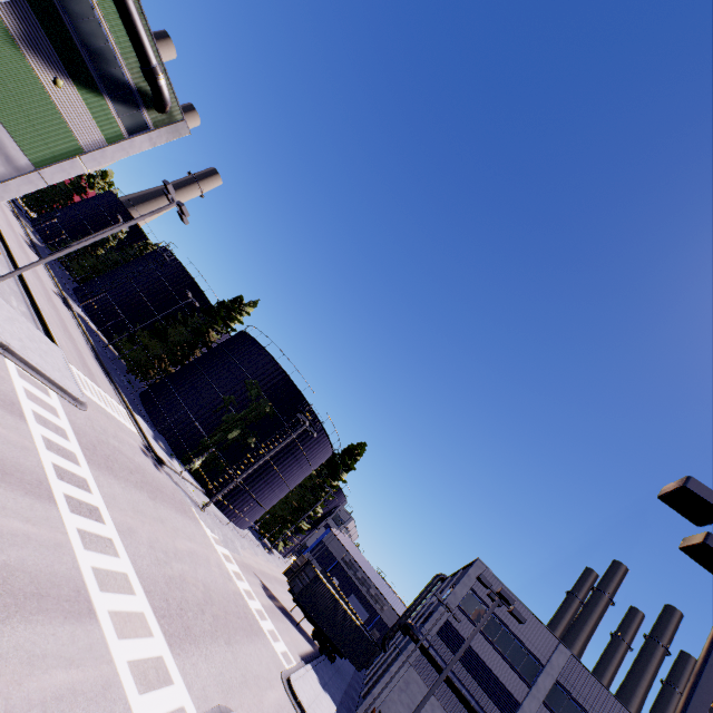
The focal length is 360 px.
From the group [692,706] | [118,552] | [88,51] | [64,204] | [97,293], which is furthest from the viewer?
[64,204]

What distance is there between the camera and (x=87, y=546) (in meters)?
10.8

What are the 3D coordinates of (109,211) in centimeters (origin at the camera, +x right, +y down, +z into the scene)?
(-3839, -2262, 5547)

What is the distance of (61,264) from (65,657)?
61.4 meters

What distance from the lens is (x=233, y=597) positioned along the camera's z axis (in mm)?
19797

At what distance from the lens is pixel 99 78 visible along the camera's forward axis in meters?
21.7

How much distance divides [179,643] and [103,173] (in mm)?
75086

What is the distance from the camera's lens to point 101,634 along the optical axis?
8.80 m

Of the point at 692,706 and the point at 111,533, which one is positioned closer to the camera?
the point at 692,706

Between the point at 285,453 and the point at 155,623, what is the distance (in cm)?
2416

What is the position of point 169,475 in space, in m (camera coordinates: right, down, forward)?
(-13.22, 8.41, 25.27)

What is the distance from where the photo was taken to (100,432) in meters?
18.7

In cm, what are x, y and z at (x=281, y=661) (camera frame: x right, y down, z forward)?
(-417, 1691, 1978)

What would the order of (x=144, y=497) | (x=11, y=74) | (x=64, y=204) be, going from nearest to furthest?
(x=144, y=497), (x=11, y=74), (x=64, y=204)

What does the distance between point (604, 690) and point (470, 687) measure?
10056 mm

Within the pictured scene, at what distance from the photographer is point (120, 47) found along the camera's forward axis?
2158 centimetres

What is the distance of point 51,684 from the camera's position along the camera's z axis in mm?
6734

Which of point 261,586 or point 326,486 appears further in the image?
point 326,486

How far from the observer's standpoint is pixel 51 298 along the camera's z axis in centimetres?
3070

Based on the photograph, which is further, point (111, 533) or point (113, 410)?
point (113, 410)

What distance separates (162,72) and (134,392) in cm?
2448

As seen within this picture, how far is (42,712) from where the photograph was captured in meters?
6.23

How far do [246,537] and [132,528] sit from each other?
80.7 feet
